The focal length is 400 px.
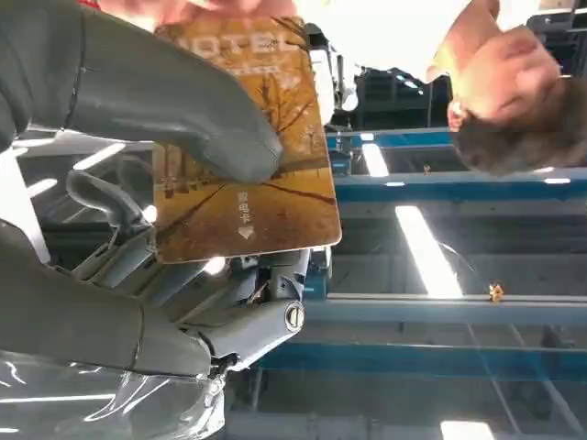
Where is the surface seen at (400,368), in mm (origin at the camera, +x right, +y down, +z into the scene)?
(592, 827, 2237)

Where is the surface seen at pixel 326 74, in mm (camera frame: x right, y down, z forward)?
(172, -758, 2087)

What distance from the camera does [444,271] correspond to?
8.747ft

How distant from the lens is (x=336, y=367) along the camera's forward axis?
230.9 centimetres

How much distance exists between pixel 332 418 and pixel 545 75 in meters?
1.99

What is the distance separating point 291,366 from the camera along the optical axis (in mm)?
2368

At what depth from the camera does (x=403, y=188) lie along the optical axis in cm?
397.5

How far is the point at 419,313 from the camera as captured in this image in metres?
2.39

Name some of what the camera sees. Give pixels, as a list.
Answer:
- orange card (266, 192)

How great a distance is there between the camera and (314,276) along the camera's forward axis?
7.625 feet

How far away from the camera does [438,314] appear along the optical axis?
236.7cm

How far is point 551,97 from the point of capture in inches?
25.69
